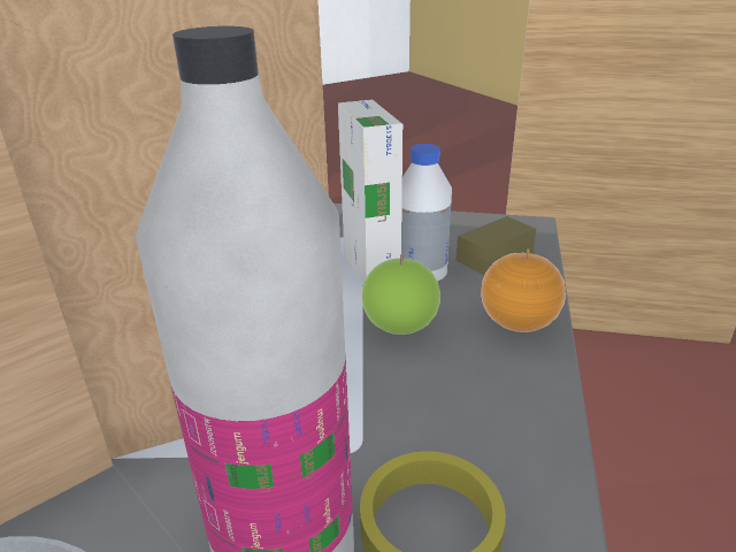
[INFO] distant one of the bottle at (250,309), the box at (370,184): The box.
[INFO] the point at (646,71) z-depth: 139.7 centimeters.
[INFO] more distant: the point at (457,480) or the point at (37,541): The point at (457,480).
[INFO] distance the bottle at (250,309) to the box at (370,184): 36.6 centimeters.
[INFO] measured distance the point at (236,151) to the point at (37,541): 26.1 centimeters.
